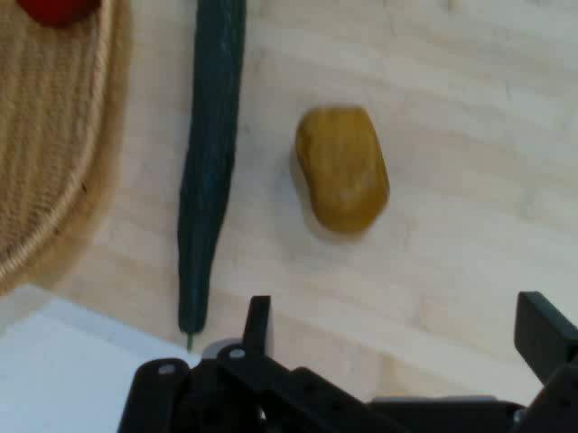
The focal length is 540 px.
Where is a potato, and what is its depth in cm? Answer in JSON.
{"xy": [342, 167], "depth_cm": 35.5}
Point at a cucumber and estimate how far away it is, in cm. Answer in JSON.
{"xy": [209, 153], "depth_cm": 38.3}
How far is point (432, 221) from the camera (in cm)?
39.6
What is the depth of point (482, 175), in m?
0.401
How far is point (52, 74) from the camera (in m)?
0.451
